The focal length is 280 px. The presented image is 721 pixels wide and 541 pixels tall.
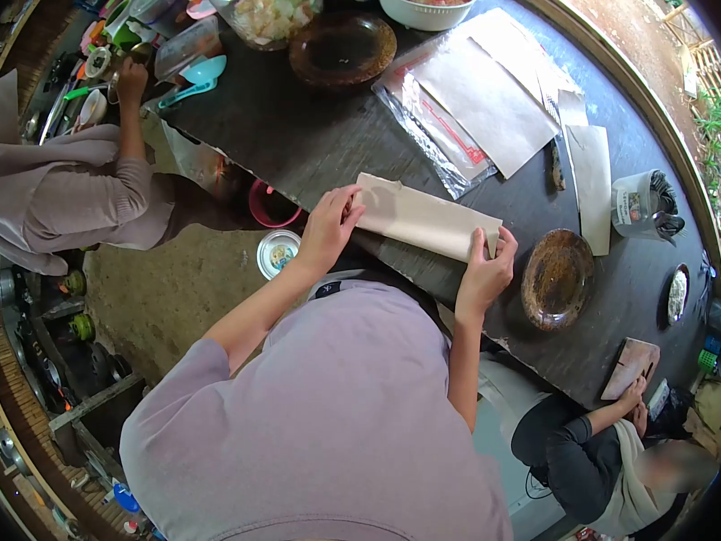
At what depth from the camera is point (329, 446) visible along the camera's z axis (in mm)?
187

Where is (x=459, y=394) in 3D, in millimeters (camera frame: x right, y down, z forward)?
(166, 207, 409)

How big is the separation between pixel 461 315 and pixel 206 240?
1512 millimetres

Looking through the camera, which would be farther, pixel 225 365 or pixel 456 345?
pixel 456 345

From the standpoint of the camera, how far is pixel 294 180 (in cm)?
47.3

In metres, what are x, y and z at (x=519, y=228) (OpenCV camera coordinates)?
(0.295, -0.075, 0.448)

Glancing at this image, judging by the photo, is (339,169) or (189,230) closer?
(339,169)

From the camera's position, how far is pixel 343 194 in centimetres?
40.7

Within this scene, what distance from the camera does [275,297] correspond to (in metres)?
0.411

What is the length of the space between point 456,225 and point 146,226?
29.23 inches

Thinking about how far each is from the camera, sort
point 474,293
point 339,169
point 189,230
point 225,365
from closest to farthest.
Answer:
point 225,365
point 474,293
point 339,169
point 189,230

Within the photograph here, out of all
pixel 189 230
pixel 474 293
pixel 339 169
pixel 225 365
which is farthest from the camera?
pixel 189 230

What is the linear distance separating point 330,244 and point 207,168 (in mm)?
1024

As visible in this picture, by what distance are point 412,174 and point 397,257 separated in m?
0.149

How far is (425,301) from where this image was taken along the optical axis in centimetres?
51.6

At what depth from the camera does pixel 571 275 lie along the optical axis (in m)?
0.440

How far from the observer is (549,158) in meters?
0.417

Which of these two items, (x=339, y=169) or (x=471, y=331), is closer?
(x=471, y=331)

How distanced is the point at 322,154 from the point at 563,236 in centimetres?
47.8

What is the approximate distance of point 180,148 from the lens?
83.2 cm

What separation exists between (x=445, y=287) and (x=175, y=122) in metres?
0.686

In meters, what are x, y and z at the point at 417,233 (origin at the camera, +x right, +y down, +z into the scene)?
(0.098, -0.063, 0.464)

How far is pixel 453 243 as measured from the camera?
18.01 inches
